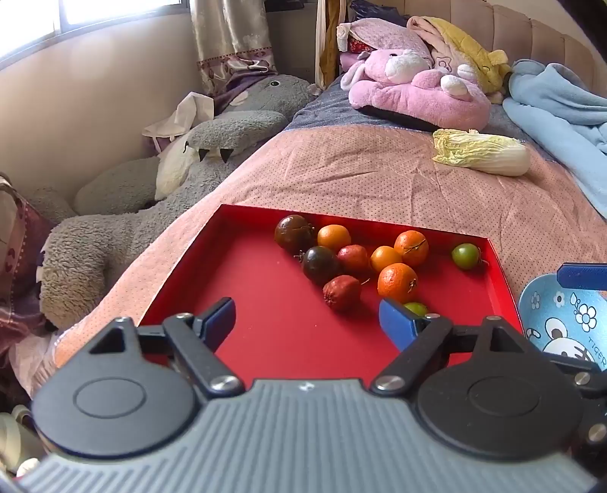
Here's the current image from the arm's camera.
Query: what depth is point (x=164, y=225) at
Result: I'd say 70.1 centimeters.
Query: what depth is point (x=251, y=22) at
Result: I'd say 113.6 centimeters.
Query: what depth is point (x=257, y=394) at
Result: I'd say 5.3 centimeters.
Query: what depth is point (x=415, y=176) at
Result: I'd say 43.4 centimeters.
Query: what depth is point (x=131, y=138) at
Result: I'd say 101.4 centimeters.
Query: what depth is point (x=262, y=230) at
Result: I'd say 33.7 centimeters.
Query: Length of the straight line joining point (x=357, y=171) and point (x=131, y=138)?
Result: Just about 107.8 centimeters.
